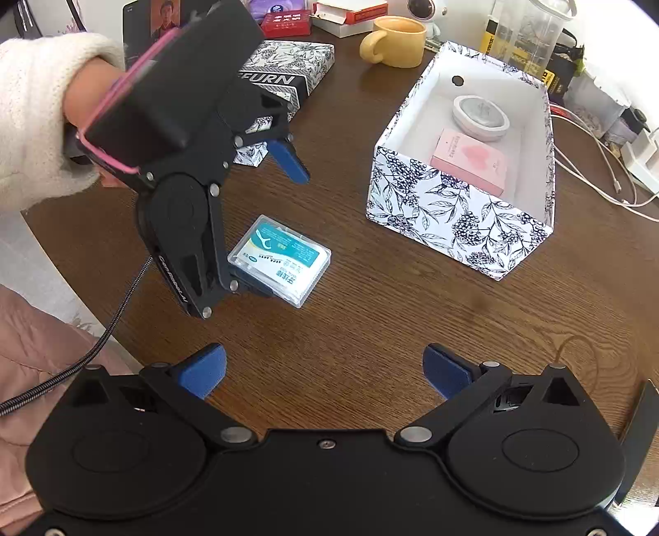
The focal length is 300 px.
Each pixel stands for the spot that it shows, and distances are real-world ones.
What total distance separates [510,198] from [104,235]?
50.2cm

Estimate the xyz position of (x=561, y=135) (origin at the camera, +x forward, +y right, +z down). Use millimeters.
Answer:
(369, 401, -235)

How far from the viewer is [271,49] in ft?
1.322

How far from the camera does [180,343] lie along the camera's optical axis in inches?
10.29

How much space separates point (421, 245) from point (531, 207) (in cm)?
12.3

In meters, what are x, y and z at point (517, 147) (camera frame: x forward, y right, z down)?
(0.339, 0.265, -0.173)

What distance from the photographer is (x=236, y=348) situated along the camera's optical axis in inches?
10.20

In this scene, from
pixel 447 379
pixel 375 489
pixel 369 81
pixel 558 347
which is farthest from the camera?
pixel 369 81

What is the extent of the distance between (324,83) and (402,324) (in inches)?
14.75

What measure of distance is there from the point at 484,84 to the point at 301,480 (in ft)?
1.561

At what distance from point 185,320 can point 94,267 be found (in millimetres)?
160

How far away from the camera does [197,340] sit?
26.3 centimetres

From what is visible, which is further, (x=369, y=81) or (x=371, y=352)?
(x=369, y=81)

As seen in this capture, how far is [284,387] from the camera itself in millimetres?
245

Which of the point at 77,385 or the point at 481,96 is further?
the point at 481,96

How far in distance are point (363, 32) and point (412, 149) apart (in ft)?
1.250

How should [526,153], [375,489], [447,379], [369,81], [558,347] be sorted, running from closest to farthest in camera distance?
[375,489] < [447,379] < [558,347] < [526,153] < [369,81]

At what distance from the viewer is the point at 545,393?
6.5cm

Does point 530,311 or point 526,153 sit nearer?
point 530,311

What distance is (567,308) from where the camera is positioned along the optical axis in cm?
25.7

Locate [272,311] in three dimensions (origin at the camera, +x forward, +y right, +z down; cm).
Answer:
(27.0, -4.8, 3.5)

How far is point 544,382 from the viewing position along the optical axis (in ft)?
0.227

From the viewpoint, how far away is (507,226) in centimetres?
20.8
